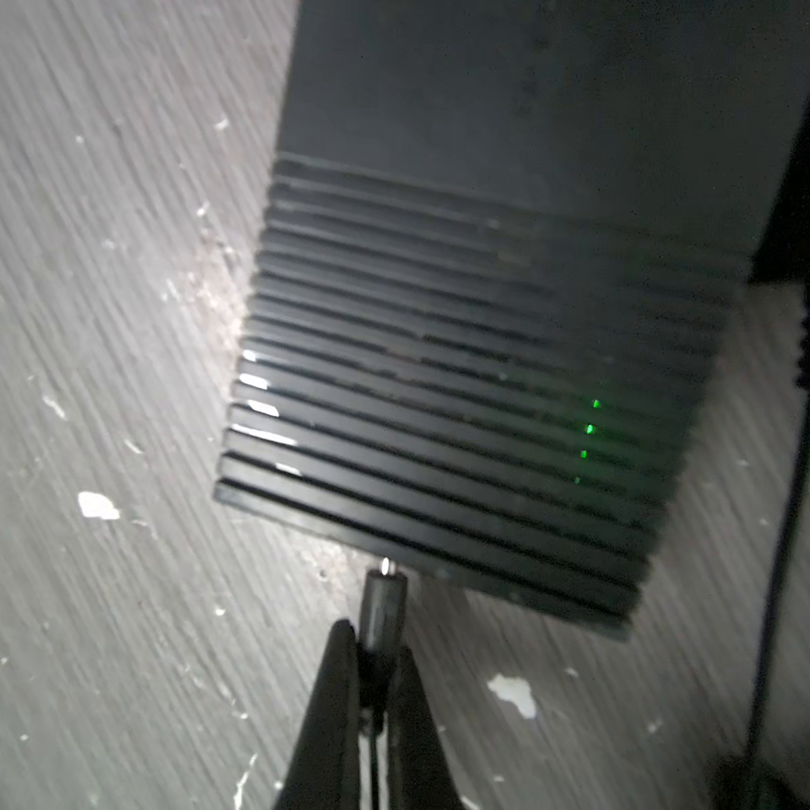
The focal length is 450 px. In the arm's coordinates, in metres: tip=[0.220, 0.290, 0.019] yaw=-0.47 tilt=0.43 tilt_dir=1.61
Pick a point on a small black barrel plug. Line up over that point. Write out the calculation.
Small black barrel plug: pixel (383, 602)
Going straight down, the gripper lands at: (396, 649)
Error right in the picture: about 0.002 m
Error up in the picture: about 0.019 m
Picture right, in the arm's axes = (cos(yaw), sin(yaw)) = (cos(-0.47), sin(-0.47)) = (0.892, -0.453)
Picture up, in the arm's axes = (-sin(yaw), cos(yaw)) = (0.453, 0.892)
Move = error right * picture right + error up * picture up = 0.002 * (0.892, -0.453) + 0.019 * (0.453, 0.892) = (0.010, 0.016) m
Goal = tip + move = (0.220, 0.290) + (0.010, 0.016) = (0.230, 0.306) m
Distance to move = sqrt(0.010^2 + 0.016^2) = 0.019 m
Lined up already (within 0.02 m)? 0.019 < 0.02, so yes
